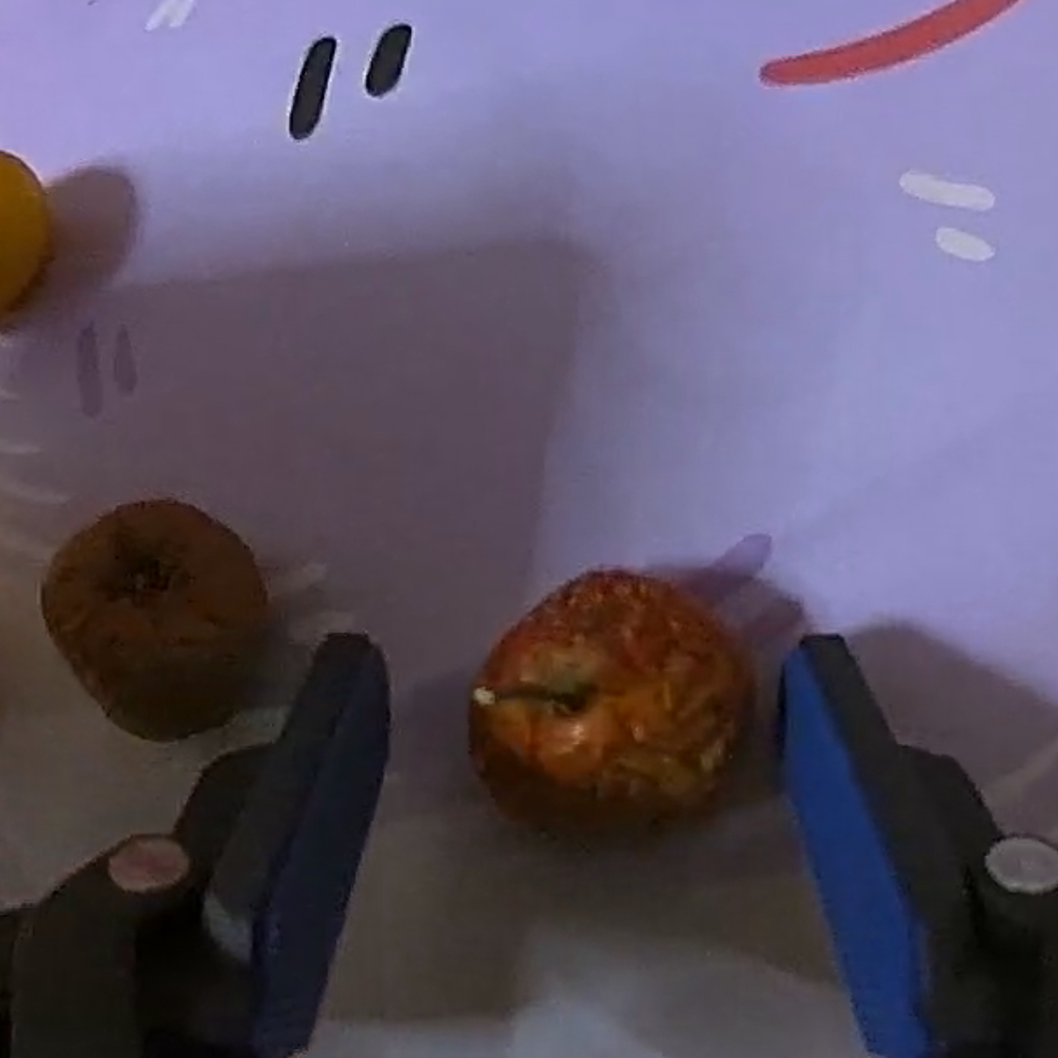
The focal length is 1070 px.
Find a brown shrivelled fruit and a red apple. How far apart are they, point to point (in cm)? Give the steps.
Brown shrivelled fruit: pixel (149, 619), depth ≈ 12.5 cm
Red apple: pixel (609, 696), depth ≈ 10.9 cm
Gap in the image plane ≈ 5.8 cm
Depth gap = 12.5 - 10.9 = 1.6 cm
Total distance = sqrt(gap in the image plane^2 + depth gap^2) = sqrt(5.8^2 + 1.6^2) = 6.0 cm
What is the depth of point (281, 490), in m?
0.154
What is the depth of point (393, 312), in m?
0.161
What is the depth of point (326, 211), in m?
0.171
